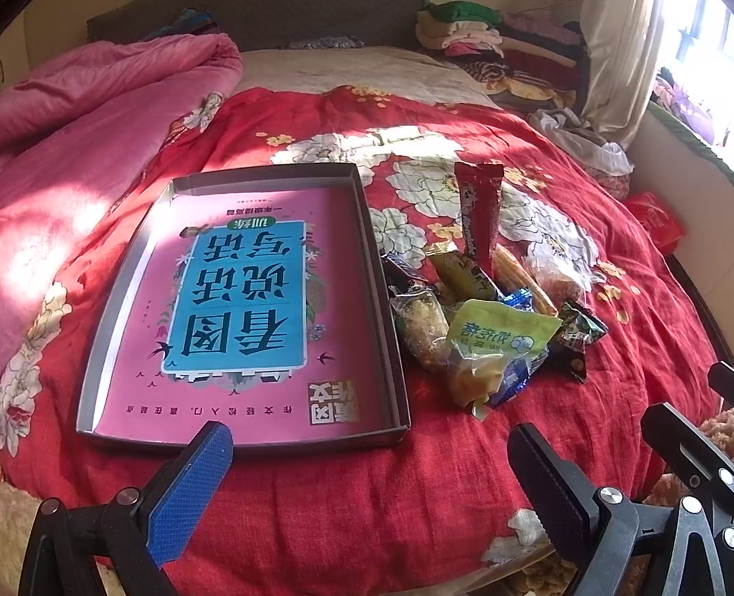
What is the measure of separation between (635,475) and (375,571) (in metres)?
0.239

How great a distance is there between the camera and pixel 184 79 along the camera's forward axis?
57.6 centimetres

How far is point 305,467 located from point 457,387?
11.2cm

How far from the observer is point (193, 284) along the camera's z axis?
0.265m

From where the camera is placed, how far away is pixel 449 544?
161 mm

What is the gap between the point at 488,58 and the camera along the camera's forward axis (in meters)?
1.254

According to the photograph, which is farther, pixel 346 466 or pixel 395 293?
pixel 395 293

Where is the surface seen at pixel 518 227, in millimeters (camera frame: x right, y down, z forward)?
(168, -82, 338)

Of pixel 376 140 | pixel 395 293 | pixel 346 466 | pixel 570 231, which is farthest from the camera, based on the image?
pixel 376 140

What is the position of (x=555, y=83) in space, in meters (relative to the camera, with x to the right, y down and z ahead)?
(1.006, -1.206, 1.309)

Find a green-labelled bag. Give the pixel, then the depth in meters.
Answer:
(499, 333), 0.202 meters

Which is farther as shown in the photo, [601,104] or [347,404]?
[601,104]

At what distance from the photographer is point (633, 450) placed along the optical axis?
0.627 ft

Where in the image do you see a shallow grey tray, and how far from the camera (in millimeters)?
(381, 306), 245 millimeters

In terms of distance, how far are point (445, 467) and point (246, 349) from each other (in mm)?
162

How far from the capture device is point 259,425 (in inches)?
7.70

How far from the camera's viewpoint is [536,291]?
25.2 centimetres

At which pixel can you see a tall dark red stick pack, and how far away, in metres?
(480, 215), 0.238 metres

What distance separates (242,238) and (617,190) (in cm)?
159.6

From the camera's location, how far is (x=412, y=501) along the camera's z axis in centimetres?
17.4

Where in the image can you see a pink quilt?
[59,151]
